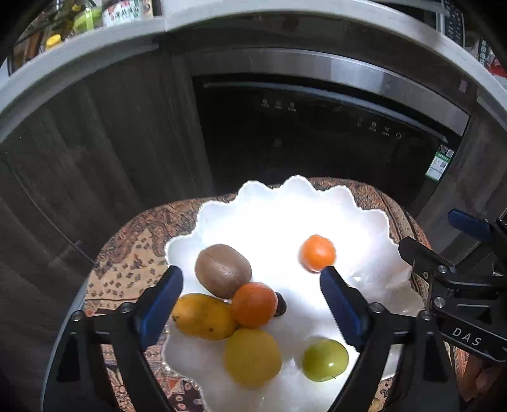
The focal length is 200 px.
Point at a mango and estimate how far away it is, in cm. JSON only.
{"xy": [202, 317], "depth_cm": 16.0}
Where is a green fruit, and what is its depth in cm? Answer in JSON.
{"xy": [324, 360], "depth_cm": 13.0}
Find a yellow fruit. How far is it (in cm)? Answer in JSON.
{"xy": [252, 356], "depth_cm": 13.5}
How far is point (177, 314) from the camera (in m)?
0.158
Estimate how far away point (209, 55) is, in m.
0.291
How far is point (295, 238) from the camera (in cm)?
25.0
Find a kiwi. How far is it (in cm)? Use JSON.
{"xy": [222, 270], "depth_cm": 19.1}
